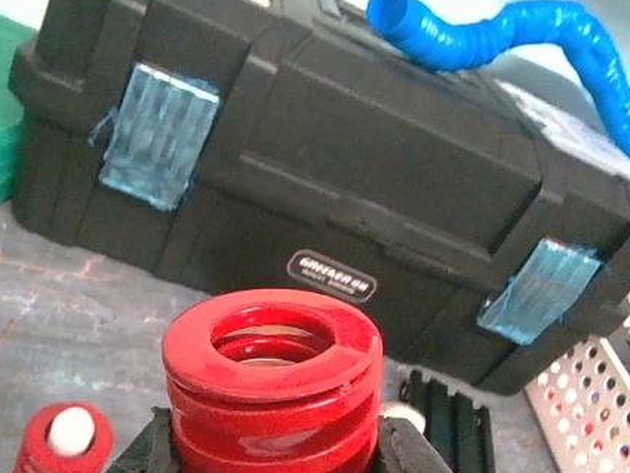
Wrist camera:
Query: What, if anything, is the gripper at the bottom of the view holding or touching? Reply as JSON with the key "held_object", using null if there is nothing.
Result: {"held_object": "red coil spring"}
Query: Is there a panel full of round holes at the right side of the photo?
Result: Yes, there is
Query: Is the spot at pixel (33, 438) or the black toolbox at (426, 177) the nearer one?
Result: the spot at pixel (33, 438)
Query: Depth estimate for the spot at pixel (335, 347), please.
Result: 8.5 cm
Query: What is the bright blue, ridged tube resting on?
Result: The black toolbox
